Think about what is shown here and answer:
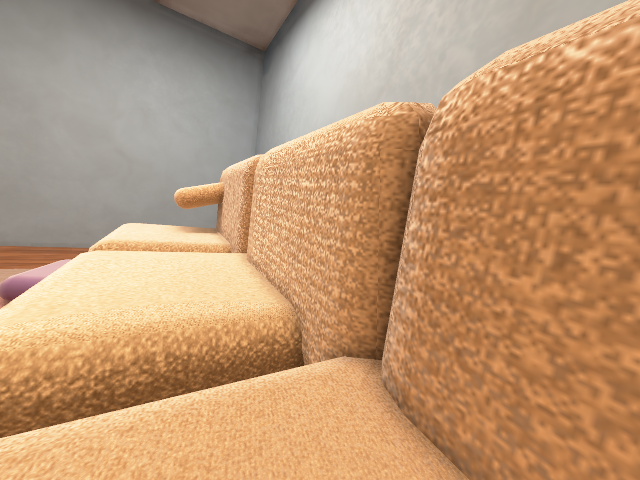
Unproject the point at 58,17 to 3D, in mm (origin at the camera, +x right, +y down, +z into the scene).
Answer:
(-2546, -2167, 2405)

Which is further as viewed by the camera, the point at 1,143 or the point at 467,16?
the point at 1,143

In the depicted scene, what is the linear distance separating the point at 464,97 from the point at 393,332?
0.952ft

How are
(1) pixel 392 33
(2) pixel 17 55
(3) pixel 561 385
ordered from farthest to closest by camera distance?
1. (2) pixel 17 55
2. (1) pixel 392 33
3. (3) pixel 561 385

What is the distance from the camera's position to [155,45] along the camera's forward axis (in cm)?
279.8

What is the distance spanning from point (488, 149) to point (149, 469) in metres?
0.41

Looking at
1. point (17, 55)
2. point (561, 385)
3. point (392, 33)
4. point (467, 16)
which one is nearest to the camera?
point (561, 385)

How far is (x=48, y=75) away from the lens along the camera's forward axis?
2438 mm

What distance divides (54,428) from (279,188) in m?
0.57

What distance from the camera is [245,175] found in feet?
3.45

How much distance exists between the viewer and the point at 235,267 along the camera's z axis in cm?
82.1

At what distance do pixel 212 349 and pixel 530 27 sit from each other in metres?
1.29

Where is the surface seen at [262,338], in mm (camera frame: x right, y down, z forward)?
(-113, 194, 487)

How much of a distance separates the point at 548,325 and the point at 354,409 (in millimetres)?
218

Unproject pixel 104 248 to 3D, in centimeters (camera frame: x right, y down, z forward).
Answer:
(-83.1, 3.3, 95.2)

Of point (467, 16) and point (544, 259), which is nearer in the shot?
point (544, 259)

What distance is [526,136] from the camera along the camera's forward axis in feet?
0.67

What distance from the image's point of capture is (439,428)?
10.13 inches

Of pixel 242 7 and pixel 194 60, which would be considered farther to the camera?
pixel 194 60

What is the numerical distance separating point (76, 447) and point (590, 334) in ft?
1.36

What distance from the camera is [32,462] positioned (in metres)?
0.20

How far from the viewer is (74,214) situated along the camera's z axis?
2.71 metres

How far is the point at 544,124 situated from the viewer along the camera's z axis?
196 millimetres
